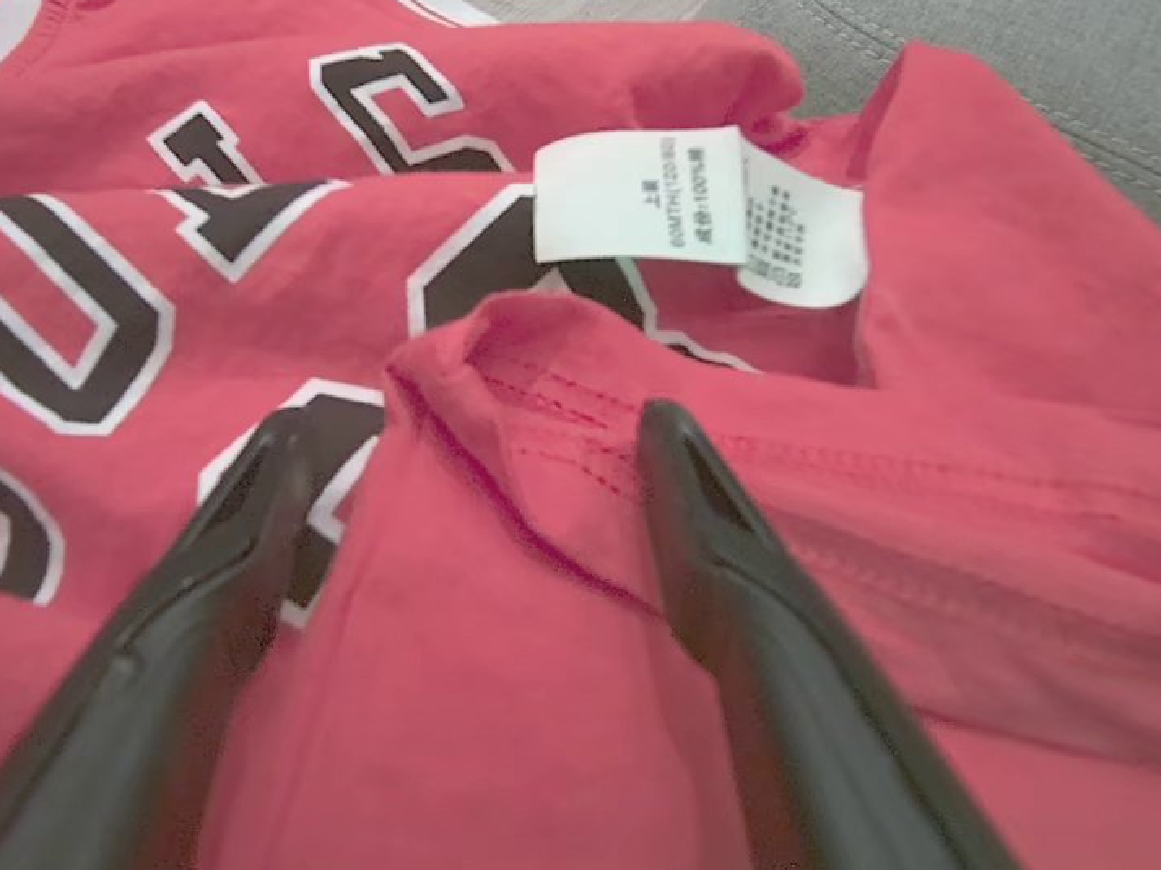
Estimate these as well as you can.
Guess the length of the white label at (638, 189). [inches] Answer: 1.4 inches
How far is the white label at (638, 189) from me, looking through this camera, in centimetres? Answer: 13.4 centimetres
